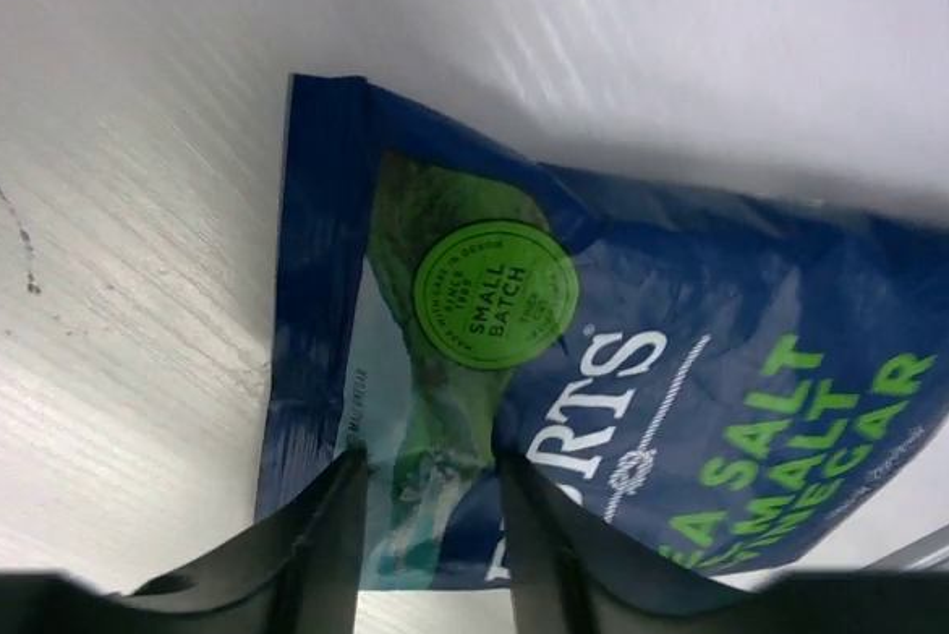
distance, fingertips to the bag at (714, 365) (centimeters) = 7
